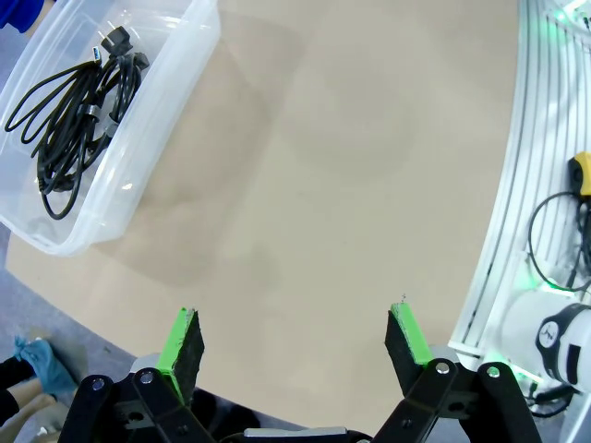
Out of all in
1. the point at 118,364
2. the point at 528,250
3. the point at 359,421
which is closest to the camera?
the point at 359,421

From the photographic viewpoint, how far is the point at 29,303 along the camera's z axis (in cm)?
126.4

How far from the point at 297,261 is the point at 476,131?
0.863 ft

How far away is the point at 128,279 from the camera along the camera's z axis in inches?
13.86

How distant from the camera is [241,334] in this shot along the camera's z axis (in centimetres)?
34.6

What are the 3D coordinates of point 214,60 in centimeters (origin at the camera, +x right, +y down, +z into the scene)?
(-9.7, -20.3, 36.3)

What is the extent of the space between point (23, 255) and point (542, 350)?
0.745 m

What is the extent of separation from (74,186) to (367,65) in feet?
1.134

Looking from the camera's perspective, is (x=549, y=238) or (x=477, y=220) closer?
(x=477, y=220)

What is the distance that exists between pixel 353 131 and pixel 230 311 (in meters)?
0.237

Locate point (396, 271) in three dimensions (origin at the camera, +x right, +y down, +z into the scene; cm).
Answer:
(10.9, 4.7, 34.6)

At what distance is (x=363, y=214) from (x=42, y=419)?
6.699 feet

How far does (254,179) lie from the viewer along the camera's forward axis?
35.4 cm

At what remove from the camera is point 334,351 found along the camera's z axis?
34.3cm

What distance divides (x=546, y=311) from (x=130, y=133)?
0.570 meters

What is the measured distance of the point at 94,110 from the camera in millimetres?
273

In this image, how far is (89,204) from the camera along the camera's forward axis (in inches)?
9.48

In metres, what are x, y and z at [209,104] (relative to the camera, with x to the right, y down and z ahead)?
(-0.099, -0.142, 0.360)

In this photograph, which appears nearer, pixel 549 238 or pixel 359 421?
pixel 359 421

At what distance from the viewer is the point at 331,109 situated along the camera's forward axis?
35.6 centimetres

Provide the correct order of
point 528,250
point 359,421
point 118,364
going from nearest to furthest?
1. point 359,421
2. point 528,250
3. point 118,364

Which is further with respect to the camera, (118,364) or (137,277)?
(118,364)

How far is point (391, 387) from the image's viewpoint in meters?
0.340
